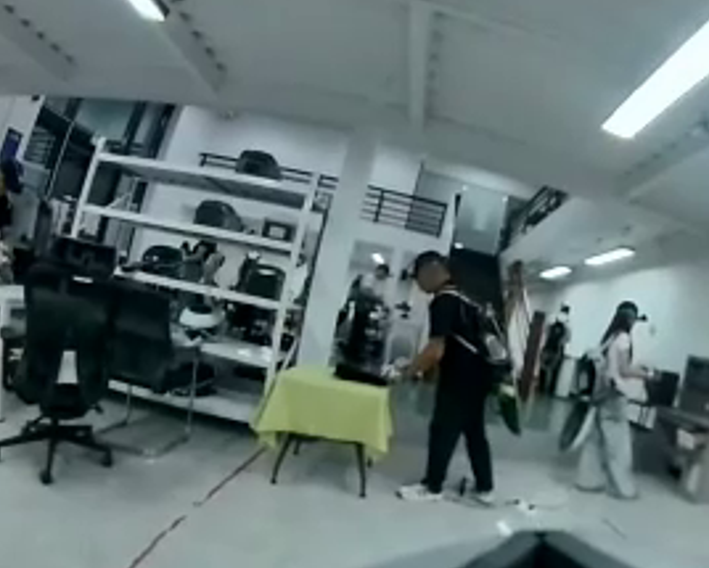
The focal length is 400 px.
Of point (482, 479) and point (376, 318), which sits deeper in the scene? -> Point (376, 318).
is point (202, 183) further away than 7 m from cam -> No.
Between point (686, 439) and point (202, 183), what's the distance, in meters? -> 4.9 m.
Estimate the camera's range to point (657, 233). Measure in meters. -> 4.0 m.
